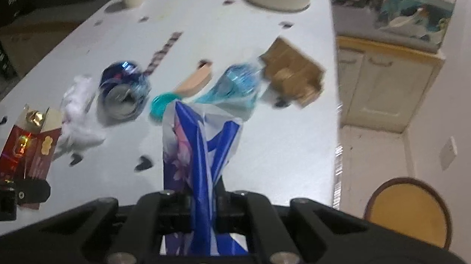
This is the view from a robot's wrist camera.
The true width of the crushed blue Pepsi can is 0.082 m.
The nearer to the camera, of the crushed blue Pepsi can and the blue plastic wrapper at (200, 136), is the blue plastic wrapper.
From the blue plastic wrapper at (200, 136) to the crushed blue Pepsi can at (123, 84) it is 0.329 m.
